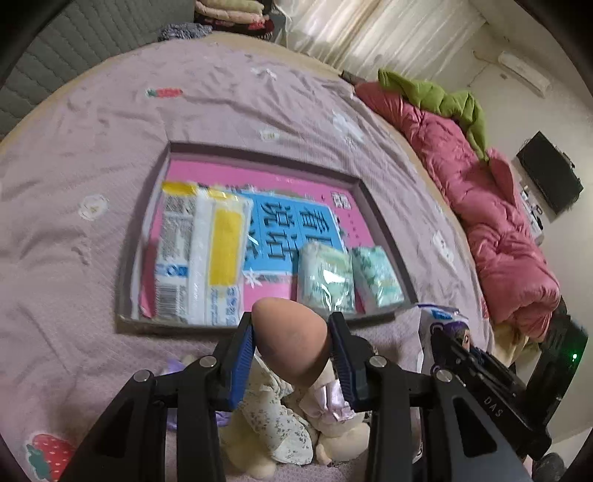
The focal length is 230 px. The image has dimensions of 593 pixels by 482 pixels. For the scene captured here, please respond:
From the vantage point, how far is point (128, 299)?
136 mm

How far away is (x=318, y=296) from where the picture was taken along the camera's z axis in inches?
7.87

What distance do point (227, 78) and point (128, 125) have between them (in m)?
0.299

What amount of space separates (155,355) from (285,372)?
0.110 metres

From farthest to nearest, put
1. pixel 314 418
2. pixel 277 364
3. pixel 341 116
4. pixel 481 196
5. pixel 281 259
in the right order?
1. pixel 481 196
2. pixel 341 116
3. pixel 281 259
4. pixel 314 418
5. pixel 277 364

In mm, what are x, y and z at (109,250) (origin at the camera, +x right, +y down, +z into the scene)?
(-175, -9, 163)

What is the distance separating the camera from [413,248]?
0.361 meters

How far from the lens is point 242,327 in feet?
0.330

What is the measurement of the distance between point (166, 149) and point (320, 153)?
26.0 cm

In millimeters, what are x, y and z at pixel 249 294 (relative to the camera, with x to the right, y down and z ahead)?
(-40, 32, 201)

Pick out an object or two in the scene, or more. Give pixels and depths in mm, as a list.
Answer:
- shallow box (259, 155): 283 mm
- tan egg-shaped sponge (292, 343): 95 mm
- yellow-and-white pack (202, 256): 158 mm

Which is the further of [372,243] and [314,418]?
[372,243]

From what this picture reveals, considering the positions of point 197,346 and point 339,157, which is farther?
point 339,157

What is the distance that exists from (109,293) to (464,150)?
1.114 meters

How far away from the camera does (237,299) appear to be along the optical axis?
172 millimetres

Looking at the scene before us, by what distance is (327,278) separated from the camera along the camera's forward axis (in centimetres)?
21.4

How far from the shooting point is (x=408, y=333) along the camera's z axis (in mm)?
258

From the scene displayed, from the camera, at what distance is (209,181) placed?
25.4 cm
